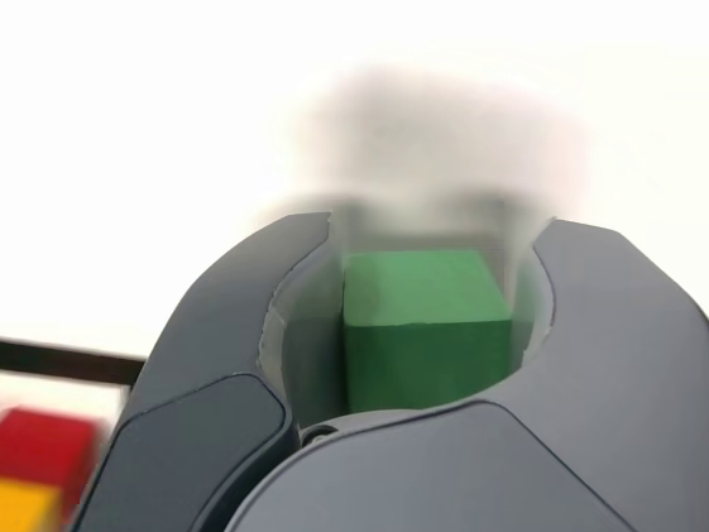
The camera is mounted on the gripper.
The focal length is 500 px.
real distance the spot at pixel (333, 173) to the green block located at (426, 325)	82mm
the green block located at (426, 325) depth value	114mm
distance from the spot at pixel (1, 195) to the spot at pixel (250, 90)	100mm
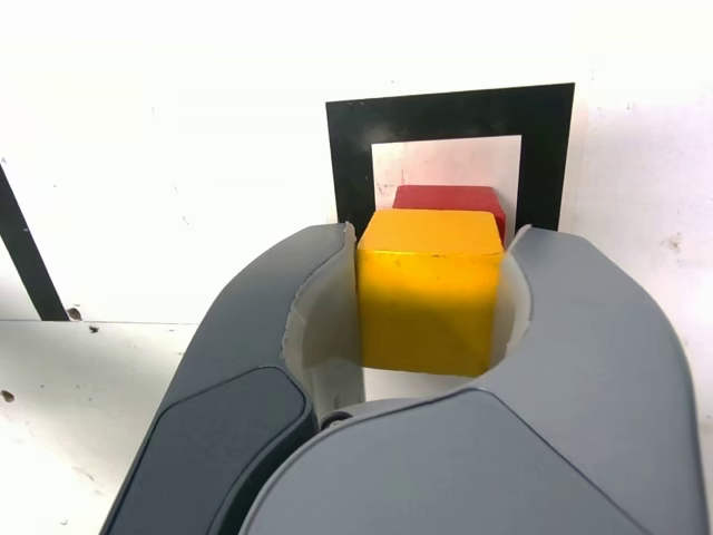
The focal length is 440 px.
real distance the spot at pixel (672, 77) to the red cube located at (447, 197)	91mm
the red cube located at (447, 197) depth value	175mm
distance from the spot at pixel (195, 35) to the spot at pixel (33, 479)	353mm
